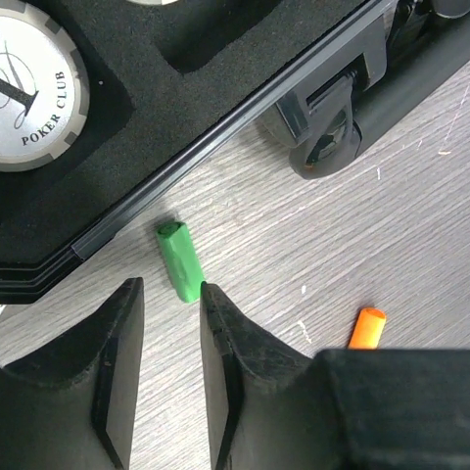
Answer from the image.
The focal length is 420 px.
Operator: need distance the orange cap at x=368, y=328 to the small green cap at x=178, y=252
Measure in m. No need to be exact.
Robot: Around 0.12 metres, point to point.
